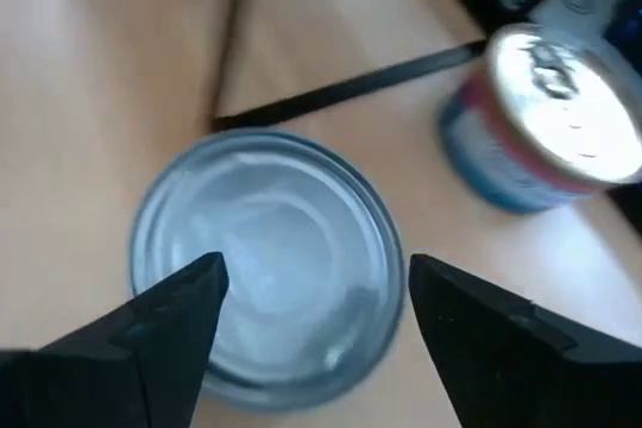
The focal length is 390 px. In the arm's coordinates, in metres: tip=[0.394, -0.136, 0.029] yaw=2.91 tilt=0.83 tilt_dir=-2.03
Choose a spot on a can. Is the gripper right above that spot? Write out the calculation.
Can: at (542, 128)
Where the gripper would land: (294, 300)
Gap right in the image ≈ 0.101 m
Gap up in the image ≈ 0.070 m
Image right, in the arm's axes = (cos(yaw), sin(yaw)) = (cos(2.91), sin(2.91)) = (-0.973, 0.230)
Image up, in the arm's axes = (-sin(yaw), cos(yaw)) = (-0.230, -0.973)
Move = gap right · image right + gap up · image up = 0.101 · (-0.973, 0.230) + 0.070 · (-0.230, -0.973) = (-0.114, -0.045) m
Goal = tip + move = (0.394, -0.136) + (-0.114, -0.045) = (0.280, -0.181) m
Length of the move = √((-0.114)² + (-0.045)²) = 0.123 m
Lined up (within 0.02 m)? 0.123 ≥ 0.02, so no
